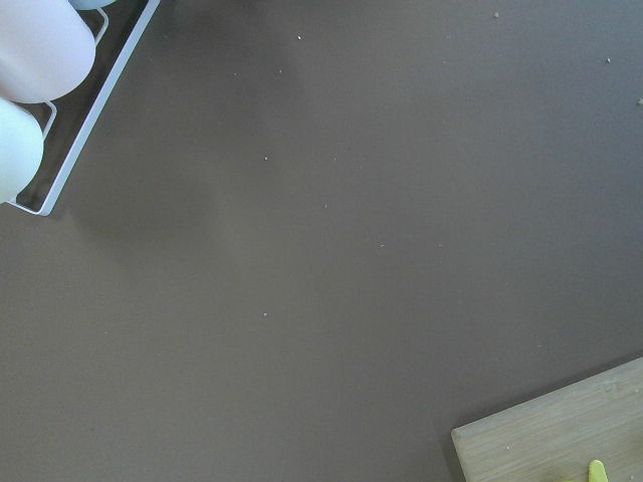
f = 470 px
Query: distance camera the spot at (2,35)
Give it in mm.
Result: 260 millimetres.
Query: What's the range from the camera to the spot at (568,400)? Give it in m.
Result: 0.398 metres.
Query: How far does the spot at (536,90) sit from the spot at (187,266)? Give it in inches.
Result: 13.6 inches.
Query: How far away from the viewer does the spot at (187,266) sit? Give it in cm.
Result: 39.3 centimetres.
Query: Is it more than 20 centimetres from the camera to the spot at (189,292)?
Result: Yes.
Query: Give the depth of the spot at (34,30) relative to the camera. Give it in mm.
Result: 270 millimetres.
